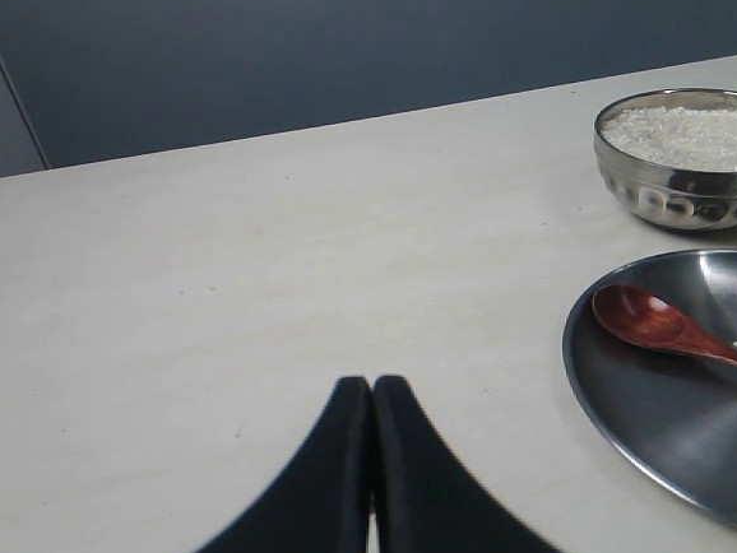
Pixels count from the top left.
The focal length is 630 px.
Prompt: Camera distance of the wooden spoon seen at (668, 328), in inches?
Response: About 14.2in.

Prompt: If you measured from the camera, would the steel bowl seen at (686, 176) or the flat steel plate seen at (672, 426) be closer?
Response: The flat steel plate.

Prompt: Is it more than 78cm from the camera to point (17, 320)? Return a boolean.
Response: False

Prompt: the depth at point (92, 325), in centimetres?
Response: About 43.6cm.

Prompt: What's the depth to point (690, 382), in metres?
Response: About 0.338m.

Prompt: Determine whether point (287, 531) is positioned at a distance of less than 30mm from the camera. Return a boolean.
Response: False

